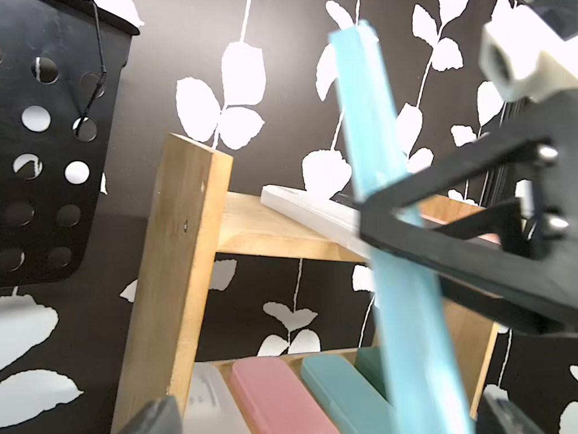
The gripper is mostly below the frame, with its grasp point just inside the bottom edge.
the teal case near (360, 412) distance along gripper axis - 23.0 centimeters
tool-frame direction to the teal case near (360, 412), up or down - down
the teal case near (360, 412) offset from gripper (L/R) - 3.1 centimeters right
